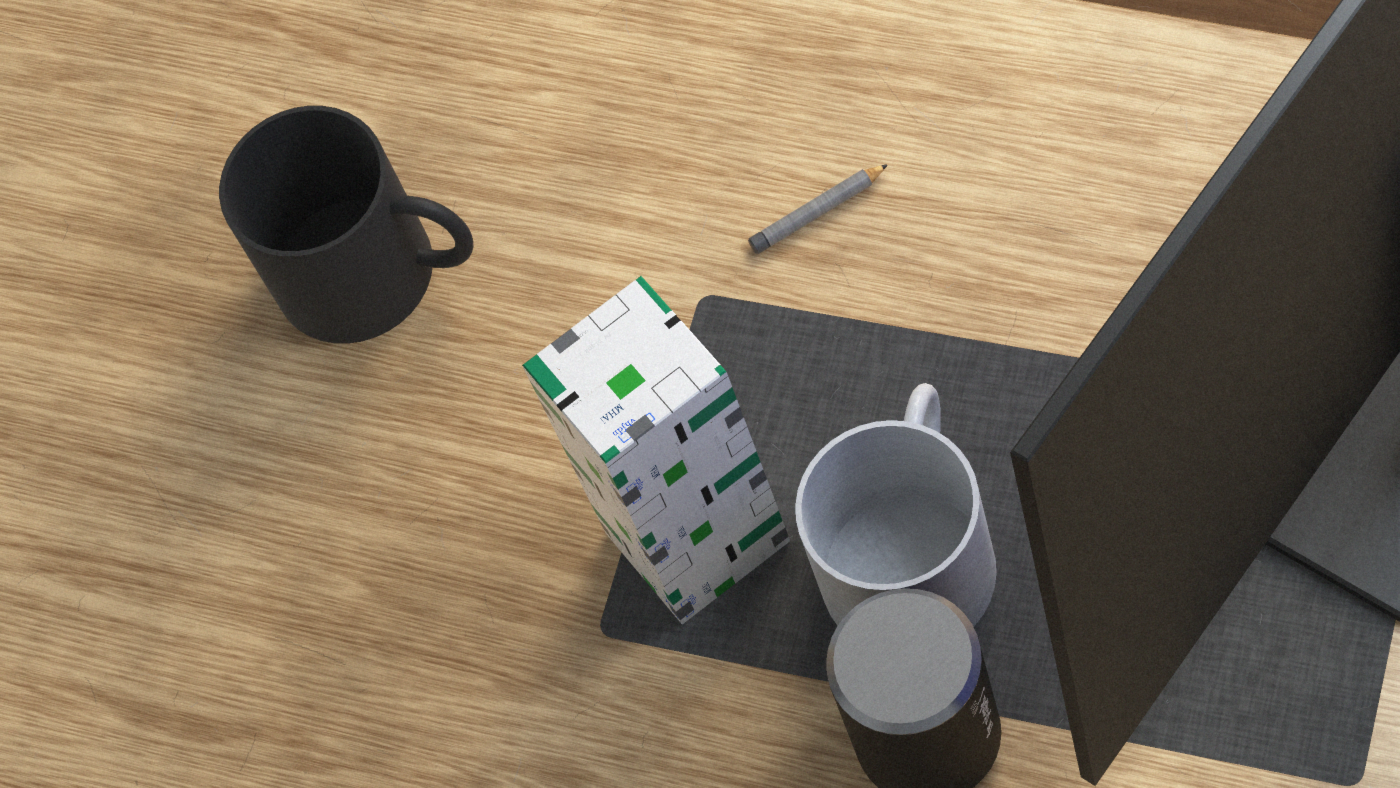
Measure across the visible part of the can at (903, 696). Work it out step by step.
Actual size ≈ 7.2 cm
Edges: (840, 713), (987, 674)
Apparent size = √((987 - 840)² + (713 - 674)²) = 152 px
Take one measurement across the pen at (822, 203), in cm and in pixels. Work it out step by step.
Actual size ≈ 8.7 cm
Edges: (751, 247), (886, 165)
Apparent size = √((886 - 751)² + (247 - 165)²) = 158 px
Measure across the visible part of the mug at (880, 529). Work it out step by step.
Actual size ≈ 9.2 cm
Edges: (808, 556), (979, 493)
Apparent size = √((979 - 808)² + (556 - 493)²) = 182 px
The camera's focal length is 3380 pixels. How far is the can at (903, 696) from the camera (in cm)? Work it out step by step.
Distance = focal length · actual size / apparent size = 3380 · 7.2 / 152 = 160.1 cm
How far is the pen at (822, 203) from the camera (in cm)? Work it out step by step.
Distance = focal length · actual size / apparent size = 3380 · 8.7 / 158 = 186.1 cm
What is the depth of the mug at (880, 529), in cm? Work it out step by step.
Distance = focal length · actual size / apparent size = 3380 · 9.2 / 182 = 170.9 cm
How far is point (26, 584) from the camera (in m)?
1.823
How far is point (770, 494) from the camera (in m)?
1.700
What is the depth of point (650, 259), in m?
1.843
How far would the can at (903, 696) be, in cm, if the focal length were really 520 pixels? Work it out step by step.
Distance = focal length · actual size / apparent size = 520 · 7.2 / 152 = 24.6 cm
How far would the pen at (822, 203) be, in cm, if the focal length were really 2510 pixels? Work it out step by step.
Distance = focal length · actual size / apparent size = 2510 · 8.7 / 158 = 138.2 cm
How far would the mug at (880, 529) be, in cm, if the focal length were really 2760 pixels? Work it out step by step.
Distance = focal length · actual size / apparent size = 2760 · 9.2 / 182 = 139.5 cm
